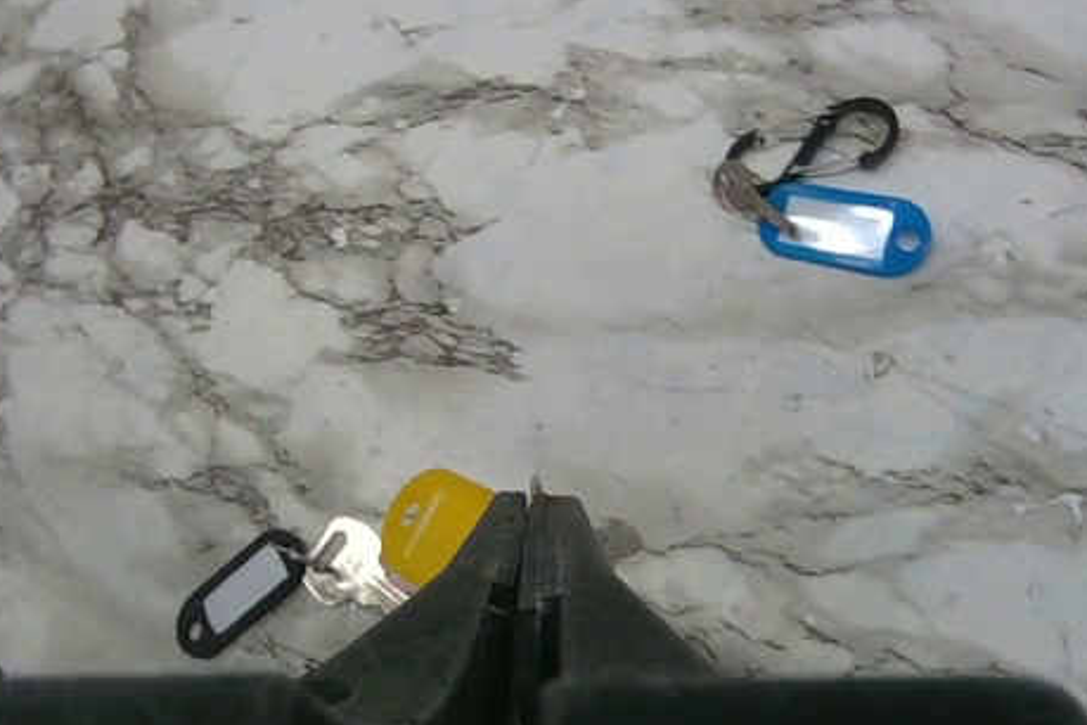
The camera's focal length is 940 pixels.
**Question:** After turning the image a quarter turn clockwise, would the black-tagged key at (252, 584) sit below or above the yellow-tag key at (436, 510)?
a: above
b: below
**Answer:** a

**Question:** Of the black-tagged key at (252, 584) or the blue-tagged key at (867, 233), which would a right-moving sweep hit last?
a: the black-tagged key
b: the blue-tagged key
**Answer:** b

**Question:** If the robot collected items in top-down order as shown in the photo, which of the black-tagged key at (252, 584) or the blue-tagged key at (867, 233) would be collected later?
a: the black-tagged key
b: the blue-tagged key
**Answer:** a

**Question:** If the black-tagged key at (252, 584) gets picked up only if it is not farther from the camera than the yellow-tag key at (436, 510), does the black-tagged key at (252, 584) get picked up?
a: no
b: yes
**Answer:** a

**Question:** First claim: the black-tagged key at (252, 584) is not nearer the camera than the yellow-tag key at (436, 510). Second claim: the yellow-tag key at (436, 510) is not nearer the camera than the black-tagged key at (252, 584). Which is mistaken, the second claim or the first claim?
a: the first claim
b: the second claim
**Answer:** b

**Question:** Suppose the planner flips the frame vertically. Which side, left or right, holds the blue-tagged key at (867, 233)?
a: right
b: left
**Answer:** a

